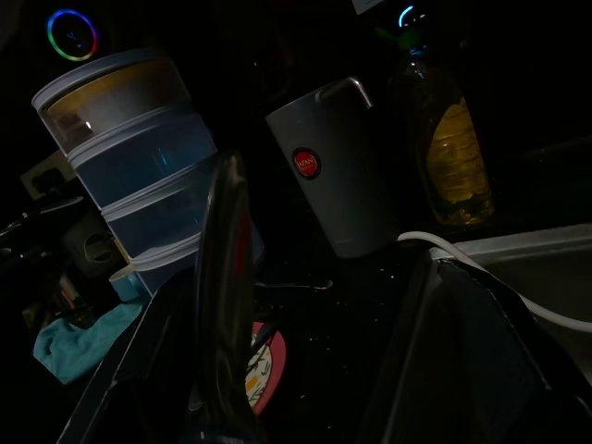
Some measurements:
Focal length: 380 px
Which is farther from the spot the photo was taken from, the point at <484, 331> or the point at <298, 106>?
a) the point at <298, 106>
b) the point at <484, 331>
a) the point at <298, 106>
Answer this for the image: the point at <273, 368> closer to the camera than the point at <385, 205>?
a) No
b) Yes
b) Yes
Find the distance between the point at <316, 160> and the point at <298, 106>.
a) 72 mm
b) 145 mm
a) 72 mm
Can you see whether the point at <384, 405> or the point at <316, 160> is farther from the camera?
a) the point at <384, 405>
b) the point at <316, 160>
b) the point at <316, 160>
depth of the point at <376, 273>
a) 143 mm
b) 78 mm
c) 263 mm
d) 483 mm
d) 483 mm
